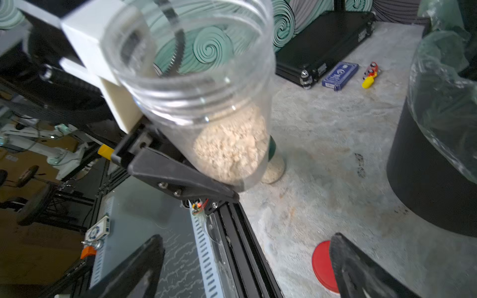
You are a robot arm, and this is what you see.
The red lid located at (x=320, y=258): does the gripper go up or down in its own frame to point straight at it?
You'd move down.
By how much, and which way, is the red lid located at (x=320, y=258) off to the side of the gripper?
Approximately 13.3 cm to the right.
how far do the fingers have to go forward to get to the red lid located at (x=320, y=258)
Close to 11.8 cm.
